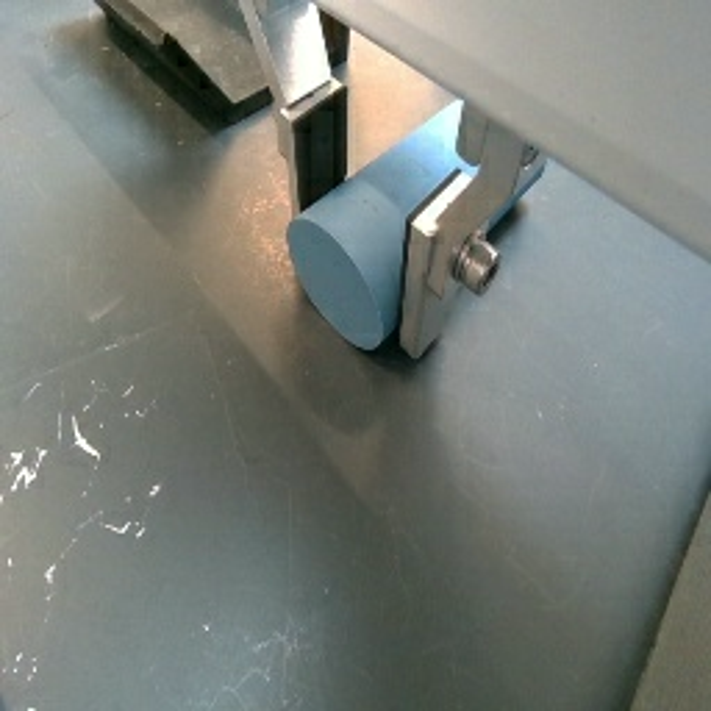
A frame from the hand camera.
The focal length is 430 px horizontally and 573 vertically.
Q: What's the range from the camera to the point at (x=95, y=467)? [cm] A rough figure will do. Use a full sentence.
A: The point at (x=95, y=467) is at a depth of 12 centimeters.
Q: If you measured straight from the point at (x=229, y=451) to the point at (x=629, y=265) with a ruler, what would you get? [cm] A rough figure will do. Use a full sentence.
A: As the crow flies, the point at (x=229, y=451) to the point at (x=629, y=265) is 16 centimeters.
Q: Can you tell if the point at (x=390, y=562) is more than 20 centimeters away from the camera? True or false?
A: False
